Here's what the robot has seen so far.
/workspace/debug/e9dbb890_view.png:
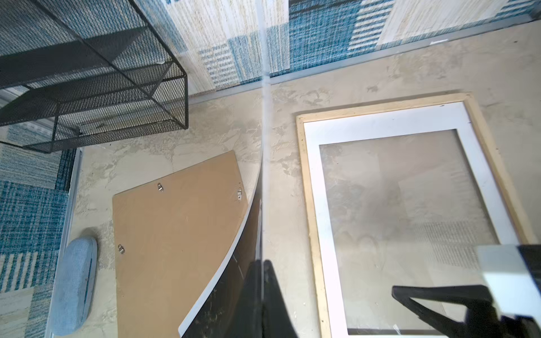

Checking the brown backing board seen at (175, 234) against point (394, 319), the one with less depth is point (394, 319).
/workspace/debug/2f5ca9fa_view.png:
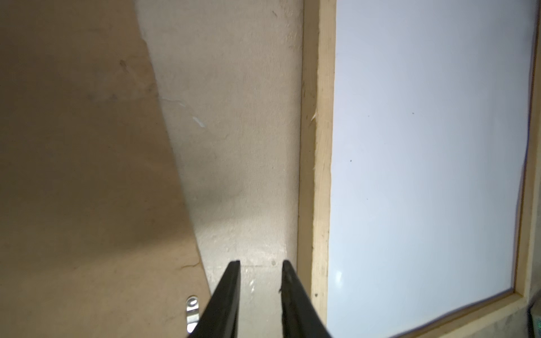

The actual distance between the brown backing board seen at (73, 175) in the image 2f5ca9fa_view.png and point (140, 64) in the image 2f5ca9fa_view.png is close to 7.1 cm.
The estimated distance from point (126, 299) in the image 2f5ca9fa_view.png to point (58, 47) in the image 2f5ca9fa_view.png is 14.0 cm.
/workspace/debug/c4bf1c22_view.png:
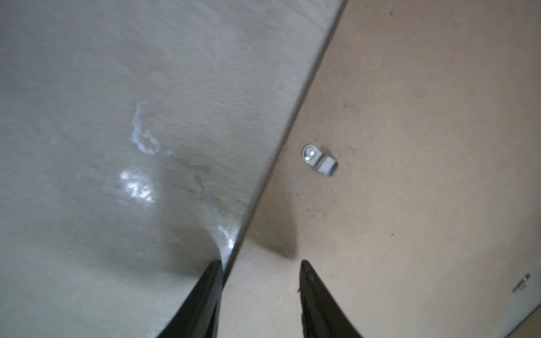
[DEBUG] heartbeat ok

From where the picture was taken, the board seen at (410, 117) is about 9.9 cm away.
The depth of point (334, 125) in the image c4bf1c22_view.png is 9.1 cm.
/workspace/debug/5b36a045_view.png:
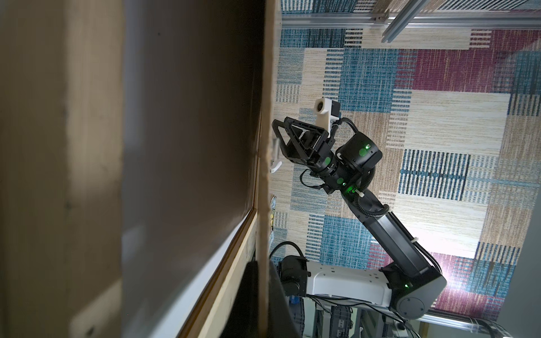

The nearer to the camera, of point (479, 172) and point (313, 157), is point (313, 157).
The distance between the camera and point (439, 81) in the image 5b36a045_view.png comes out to 66.8 cm.
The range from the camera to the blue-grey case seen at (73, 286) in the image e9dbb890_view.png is 36.0 cm.
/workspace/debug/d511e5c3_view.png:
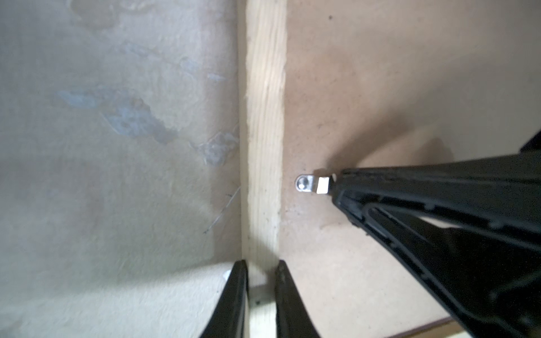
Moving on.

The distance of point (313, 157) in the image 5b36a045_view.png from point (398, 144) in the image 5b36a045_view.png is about 54.3 cm.
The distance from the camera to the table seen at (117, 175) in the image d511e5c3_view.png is 8.1 cm.
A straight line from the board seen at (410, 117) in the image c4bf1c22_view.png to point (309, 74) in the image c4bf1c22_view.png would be 6.2 cm long.
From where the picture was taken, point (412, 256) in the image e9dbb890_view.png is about 31.8 cm away.
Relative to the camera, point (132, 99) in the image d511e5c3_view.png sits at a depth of 7.5 cm.
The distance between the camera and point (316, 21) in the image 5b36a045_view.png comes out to 70.1 cm.
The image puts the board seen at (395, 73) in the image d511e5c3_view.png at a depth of 9.3 cm.
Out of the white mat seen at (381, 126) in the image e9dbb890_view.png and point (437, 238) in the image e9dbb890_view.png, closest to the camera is point (437, 238) in the image e9dbb890_view.png.
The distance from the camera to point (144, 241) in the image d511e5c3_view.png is 9.0 cm.
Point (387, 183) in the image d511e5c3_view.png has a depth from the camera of 7.5 cm.
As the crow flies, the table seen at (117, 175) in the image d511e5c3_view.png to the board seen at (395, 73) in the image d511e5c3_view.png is 13.7 cm.
